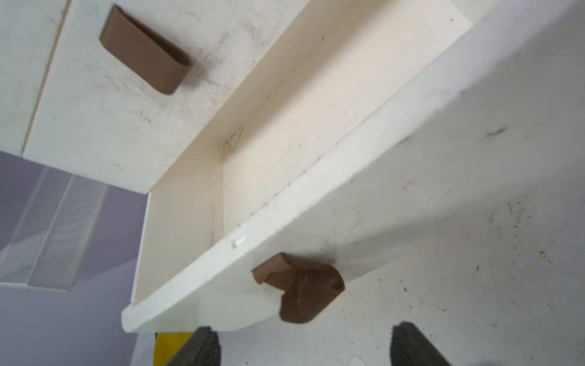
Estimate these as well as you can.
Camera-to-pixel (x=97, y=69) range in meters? Pixel (x=97, y=69) lies at roughly 0.147 m from the camera.
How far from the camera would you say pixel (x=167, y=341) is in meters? The range from the camera to pixel (x=167, y=341) is 0.409 m.
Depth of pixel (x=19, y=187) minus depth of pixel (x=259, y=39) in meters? Depth-wise, pixel (x=19, y=187) exceeds pixel (x=259, y=39) by 0.407 m.
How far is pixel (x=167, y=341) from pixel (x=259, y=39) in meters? The Euclidean distance from pixel (x=167, y=341) to pixel (x=259, y=39) measures 0.416 m.
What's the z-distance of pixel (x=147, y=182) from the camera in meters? The z-distance from the camera to pixel (x=147, y=182) is 0.227 m.
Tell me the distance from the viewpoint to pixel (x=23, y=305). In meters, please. The scene depth at pixel (x=23, y=305) is 0.526 m.
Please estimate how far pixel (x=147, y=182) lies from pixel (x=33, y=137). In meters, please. The actual distance between pixel (x=147, y=182) and pixel (x=33, y=137) is close to 0.071 m.
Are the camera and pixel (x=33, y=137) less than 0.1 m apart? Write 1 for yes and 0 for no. 0
